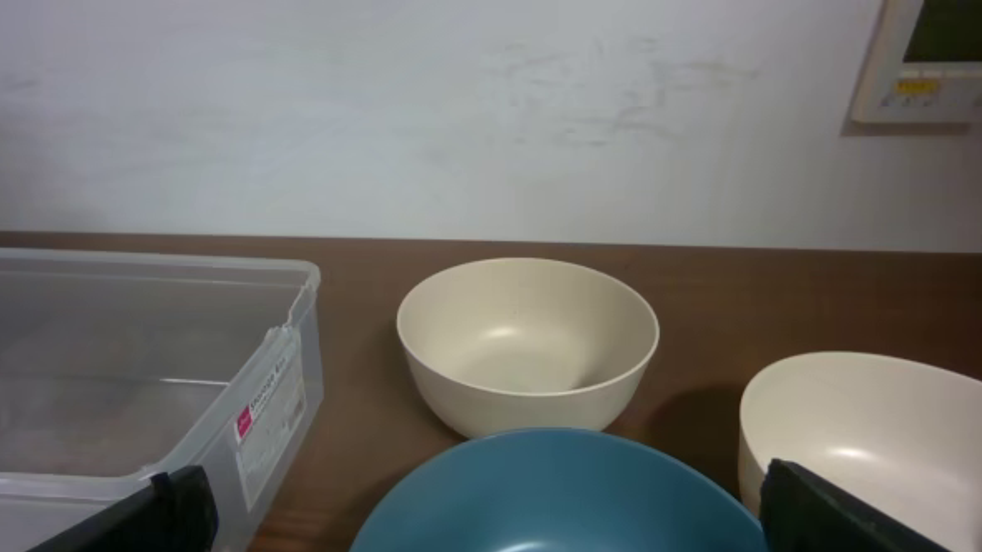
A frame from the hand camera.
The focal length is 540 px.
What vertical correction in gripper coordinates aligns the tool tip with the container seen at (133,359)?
down: 136 millimetres
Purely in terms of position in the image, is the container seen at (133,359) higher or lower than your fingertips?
higher
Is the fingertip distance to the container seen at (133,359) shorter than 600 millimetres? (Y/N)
Y
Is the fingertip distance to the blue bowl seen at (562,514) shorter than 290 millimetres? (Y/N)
Y
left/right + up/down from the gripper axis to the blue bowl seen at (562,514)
right: 43 millimetres / down: 135 millimetres
